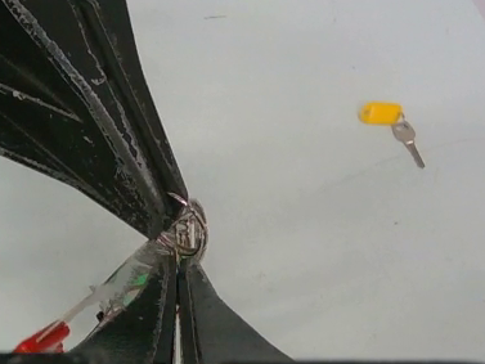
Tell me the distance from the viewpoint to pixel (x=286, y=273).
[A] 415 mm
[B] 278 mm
[A]
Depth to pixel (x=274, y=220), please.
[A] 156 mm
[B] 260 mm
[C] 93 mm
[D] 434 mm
[D]
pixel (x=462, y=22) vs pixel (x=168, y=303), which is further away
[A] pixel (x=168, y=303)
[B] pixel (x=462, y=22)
[B]
